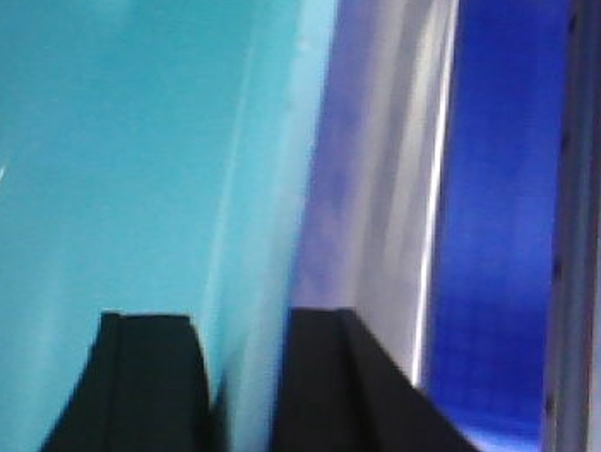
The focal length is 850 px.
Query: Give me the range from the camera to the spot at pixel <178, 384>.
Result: 96 mm
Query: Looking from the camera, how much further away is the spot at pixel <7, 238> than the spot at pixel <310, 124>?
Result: 95 mm
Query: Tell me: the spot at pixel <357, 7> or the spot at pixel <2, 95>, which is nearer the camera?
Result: the spot at pixel <2, 95>
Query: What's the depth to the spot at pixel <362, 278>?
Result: 237 mm
